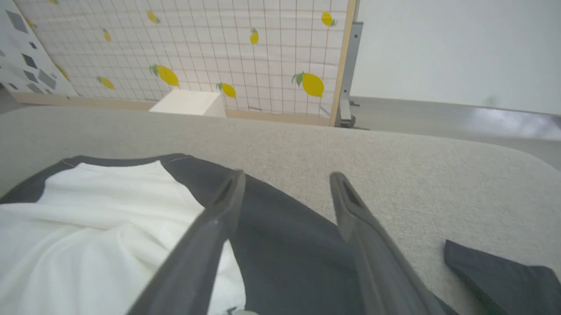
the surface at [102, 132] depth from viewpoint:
33.2 centimetres.
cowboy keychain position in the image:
Not found.
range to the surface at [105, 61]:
85.7 centimetres.
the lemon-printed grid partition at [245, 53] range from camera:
72.3 centimetres.
